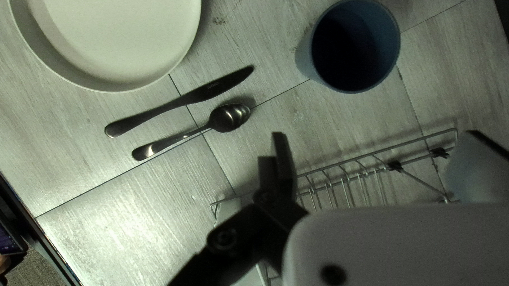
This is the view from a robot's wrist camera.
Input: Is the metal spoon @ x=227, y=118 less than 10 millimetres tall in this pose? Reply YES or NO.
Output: NO
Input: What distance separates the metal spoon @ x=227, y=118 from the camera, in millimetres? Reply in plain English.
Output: I'd estimate 418 millimetres.
